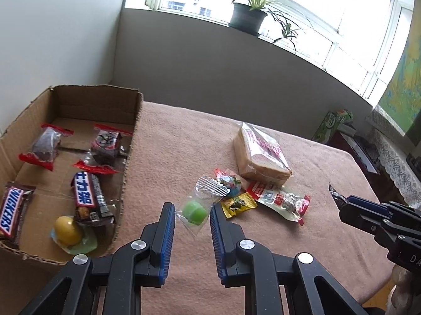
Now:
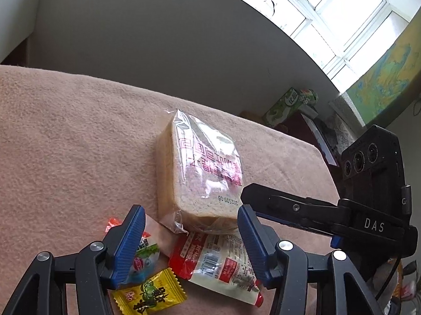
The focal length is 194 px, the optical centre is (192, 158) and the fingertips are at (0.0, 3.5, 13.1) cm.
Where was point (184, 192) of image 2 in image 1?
[252, 155]
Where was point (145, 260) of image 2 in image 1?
[235, 185]
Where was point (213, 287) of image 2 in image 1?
[272, 206]
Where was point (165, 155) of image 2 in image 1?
[239, 143]
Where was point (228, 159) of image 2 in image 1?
[273, 145]
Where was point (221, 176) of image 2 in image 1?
[270, 152]
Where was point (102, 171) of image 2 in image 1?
[207, 152]
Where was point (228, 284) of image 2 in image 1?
[280, 207]
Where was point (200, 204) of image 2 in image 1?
[261, 161]
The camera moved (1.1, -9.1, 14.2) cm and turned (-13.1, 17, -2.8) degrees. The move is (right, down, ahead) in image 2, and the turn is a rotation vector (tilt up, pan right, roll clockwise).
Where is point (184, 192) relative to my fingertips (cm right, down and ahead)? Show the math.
Same point in image 1: (252, 155)
Lens distortion: small
Without the rotation = (252, 155) rotated by (13.1, -17, 2.8) degrees = (194, 112)
Disparity in y = 112 − 192 = -80 px
Pixels from centre = 112 − 158 = -46 px
Depth = (focal length × move down − pixels from centre × move ahead) ÷ disparity = (194 × (-9.1) − (-46) × 14.2) ÷ (-80) = (-1765.4 − (-653.2)) ÷ (-80) = -1112.2 ÷ (-80) = 13.9 cm
Right of the camera = (x − centre x) × depth ÷ focal length = (184 − 192) × 13.9 ÷ 194 = -0.6 cm
Down from the camera = (y − centre y) × depth ÷ focal length = (192 − 158) × 13.9 ÷ 194 = 2.4 cm
Offset = (right, down, depth) − fingertips = (-0.6, 2.4, 13.9) − (0.0, 3.5, 13.1) = (-0.6, -1.1, 0.8) cm
Would closing now pinch that exact spot? maybe
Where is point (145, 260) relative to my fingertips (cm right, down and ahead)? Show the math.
Same point in image 1: (235, 185)
Lens distortion: too large to triangulate
Depth ≈ 11.3 cm
Right of the camera ≈ -3.1 cm
Down from the camera ≈ 6.8 cm
Offset = (right, down, depth) − fingertips = (-3.1, 6.8, 11.3) − (0.0, 3.5, 13.1) = (-3.1, 3.3, -1.8) cm
Would closing now pinch that exact spot? no
